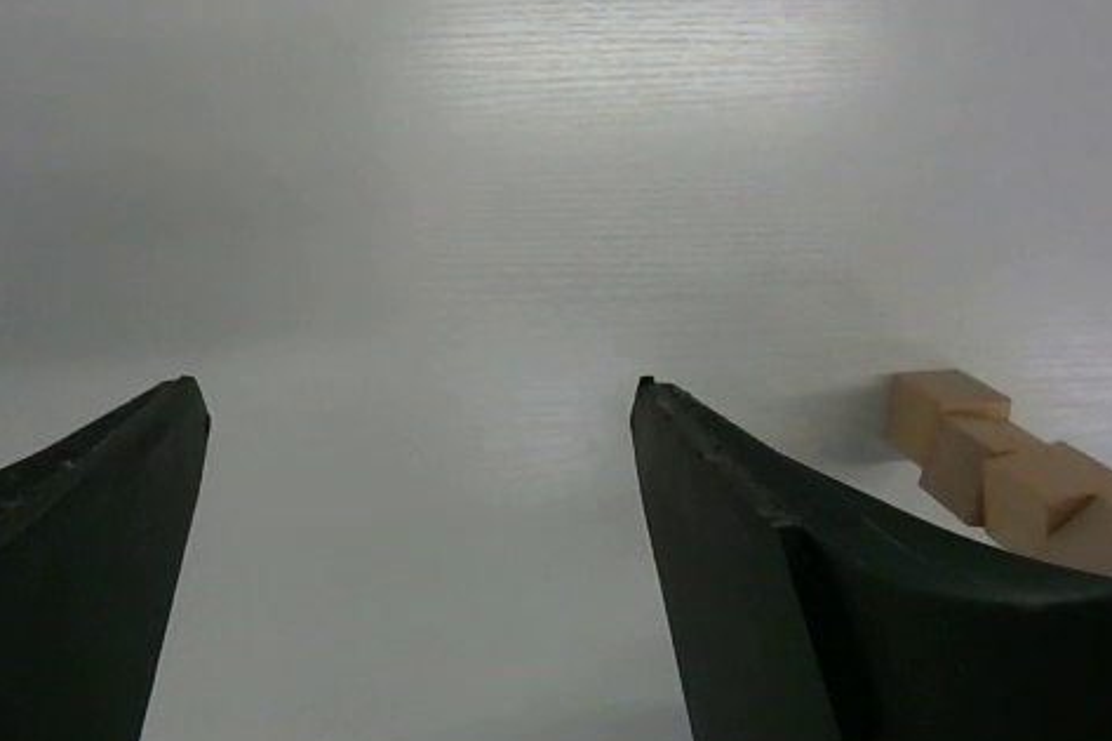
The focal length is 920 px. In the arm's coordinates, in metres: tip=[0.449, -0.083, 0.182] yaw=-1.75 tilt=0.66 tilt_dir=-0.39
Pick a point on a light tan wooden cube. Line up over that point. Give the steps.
Light tan wooden cube: pixel (972, 441)
Where the gripper would land: (357, 225)
Gap right in the picture ≈ 0.207 m
Gap up in the picture ≈ -0.076 m
Picture right, in the arm's axes = (cos(yaw), sin(yaw)) = (cos(-1.75), sin(-1.75)) = (-0.178, -0.984)
Picture up, in the arm's axes = (-sin(yaw), cos(yaw)) = (0.984, -0.178)
Move = gap right × picture right + gap up × picture up = 0.207 × (-0.178, -0.984) + (-0.076) × (0.984, -0.178) = (-0.112, -0.190) m
New position = tip + move = (0.449, -0.083) + (-0.112, -0.190) = (0.337, -0.273) m
Distance to move = √((-0.112)² + (-0.190)²) = 0.221 m
Lined up to begin with (within 0.02 m)? 0.221 ≥ 0.02, so no
